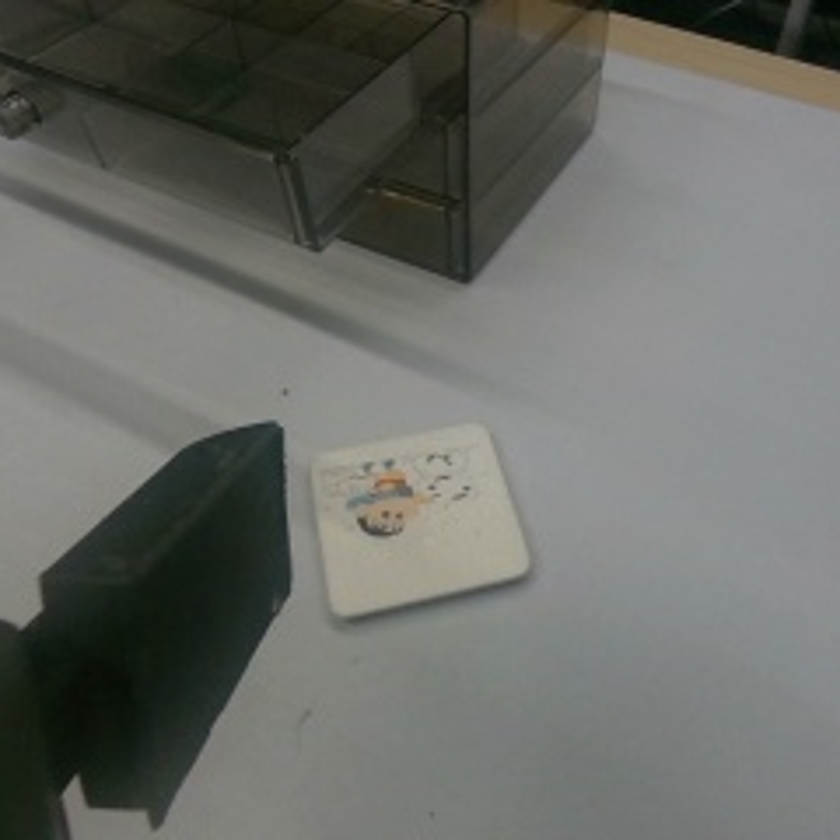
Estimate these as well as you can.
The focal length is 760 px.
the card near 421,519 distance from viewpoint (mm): 228
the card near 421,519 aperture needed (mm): 57
